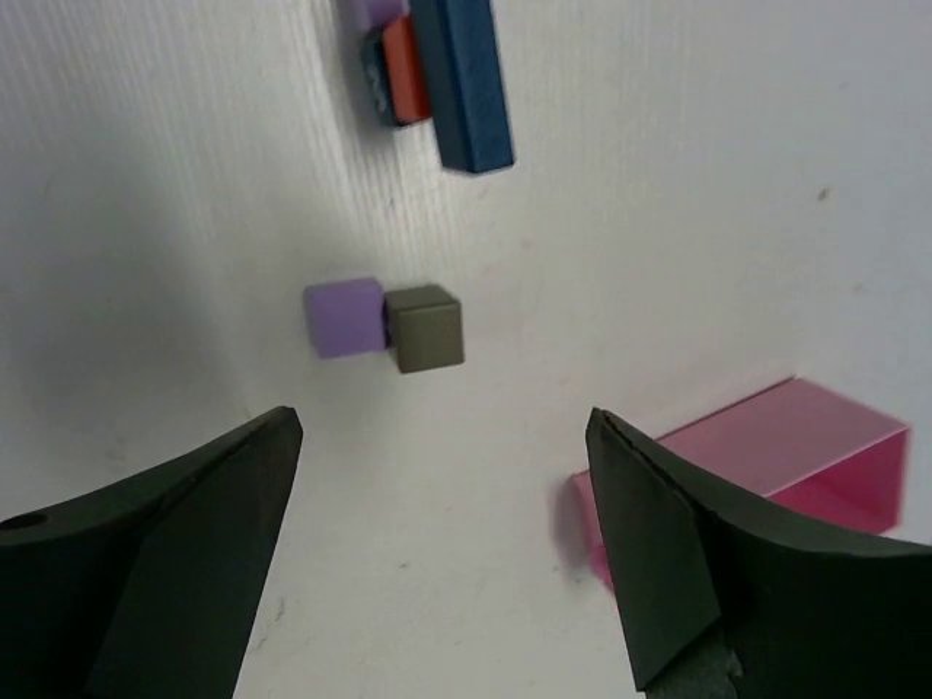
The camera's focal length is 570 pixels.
The small purple block at (341, 309) lies roughly 105 mm from the fingertips.
Relative to the jaws, the side-to-side position of the green block at (425, 313) is 11 mm to the left.
From where the picture was taken, the green block at (425, 313) is about 234 mm away.
The dark blue block at (455, 29) is located 101 mm from the end effector's fingertips.
